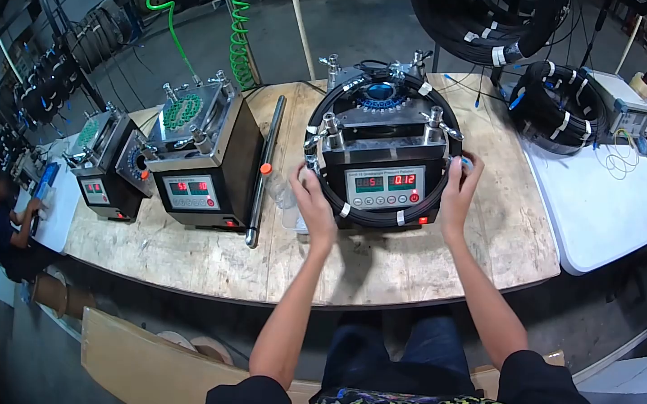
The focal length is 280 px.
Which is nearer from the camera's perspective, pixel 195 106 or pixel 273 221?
pixel 195 106

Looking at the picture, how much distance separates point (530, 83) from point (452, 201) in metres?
0.584

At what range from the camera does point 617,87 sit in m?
0.524

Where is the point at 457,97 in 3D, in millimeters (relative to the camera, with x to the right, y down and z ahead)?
(432, -334, 775)

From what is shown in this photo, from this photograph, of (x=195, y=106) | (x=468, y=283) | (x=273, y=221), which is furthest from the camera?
(x=273, y=221)

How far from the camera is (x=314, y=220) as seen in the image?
47.9cm

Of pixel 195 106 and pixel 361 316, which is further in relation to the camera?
pixel 361 316

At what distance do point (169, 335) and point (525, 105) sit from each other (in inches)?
67.13

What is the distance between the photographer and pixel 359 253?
2.056 ft

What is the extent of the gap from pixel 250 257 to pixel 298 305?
28.3cm

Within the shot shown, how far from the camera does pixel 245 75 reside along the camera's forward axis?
926 millimetres

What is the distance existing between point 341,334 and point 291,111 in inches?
27.13

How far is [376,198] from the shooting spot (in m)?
0.532

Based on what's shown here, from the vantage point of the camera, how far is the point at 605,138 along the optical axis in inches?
22.32

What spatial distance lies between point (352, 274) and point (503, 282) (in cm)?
35.0

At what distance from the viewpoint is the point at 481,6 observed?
0.511 metres

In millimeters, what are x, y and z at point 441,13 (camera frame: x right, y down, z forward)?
(243, -403, 454)

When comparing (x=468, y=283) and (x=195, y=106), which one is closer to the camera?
(x=468, y=283)

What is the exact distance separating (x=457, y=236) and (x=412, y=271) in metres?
0.179

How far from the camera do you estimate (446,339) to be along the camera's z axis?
1.863 feet

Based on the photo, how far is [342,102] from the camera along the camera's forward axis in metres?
0.479

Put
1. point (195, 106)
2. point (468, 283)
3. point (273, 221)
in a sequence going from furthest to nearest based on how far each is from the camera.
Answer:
point (273, 221) > point (195, 106) > point (468, 283)

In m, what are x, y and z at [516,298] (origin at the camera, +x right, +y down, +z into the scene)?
(0.901, 0.508, 1.044)
